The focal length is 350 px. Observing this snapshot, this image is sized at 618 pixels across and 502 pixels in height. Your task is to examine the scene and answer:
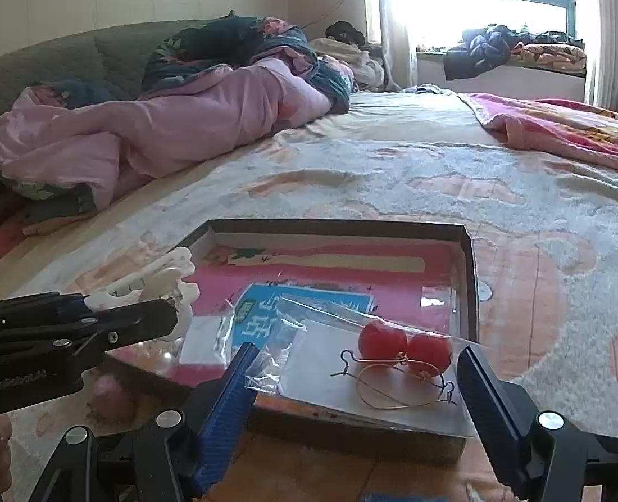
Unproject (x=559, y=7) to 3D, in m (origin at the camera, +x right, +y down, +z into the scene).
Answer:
(2.157, -2.309, 1.914)

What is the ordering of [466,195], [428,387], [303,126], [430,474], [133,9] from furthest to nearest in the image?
[133,9]
[303,126]
[466,195]
[430,474]
[428,387]

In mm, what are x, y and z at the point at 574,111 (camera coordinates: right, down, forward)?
(1072, -607, 1031)

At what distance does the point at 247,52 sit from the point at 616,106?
257.6 cm

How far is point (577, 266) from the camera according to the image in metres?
0.279

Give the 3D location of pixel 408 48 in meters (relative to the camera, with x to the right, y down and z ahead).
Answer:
(0.684, -1.529, 2.183)

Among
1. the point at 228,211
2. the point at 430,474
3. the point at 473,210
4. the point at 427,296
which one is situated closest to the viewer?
the point at 430,474

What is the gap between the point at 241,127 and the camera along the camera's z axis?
0.825m

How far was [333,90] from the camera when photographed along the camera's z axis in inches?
44.69

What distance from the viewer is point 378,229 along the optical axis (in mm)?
345

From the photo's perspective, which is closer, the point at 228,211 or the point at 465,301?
the point at 465,301

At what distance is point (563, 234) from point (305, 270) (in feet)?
1.021

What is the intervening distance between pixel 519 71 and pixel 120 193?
268.8cm

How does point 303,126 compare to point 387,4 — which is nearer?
point 303,126

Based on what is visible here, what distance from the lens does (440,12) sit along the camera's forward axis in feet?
7.932

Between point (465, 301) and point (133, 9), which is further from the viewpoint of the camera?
point (133, 9)

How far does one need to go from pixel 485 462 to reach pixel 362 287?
187 mm

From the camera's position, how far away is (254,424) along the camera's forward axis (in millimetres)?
186

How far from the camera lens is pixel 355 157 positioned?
2.151ft

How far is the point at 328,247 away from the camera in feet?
1.211

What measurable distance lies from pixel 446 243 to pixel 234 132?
2.171ft

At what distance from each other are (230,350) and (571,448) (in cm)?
23.5

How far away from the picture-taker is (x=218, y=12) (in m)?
1.836
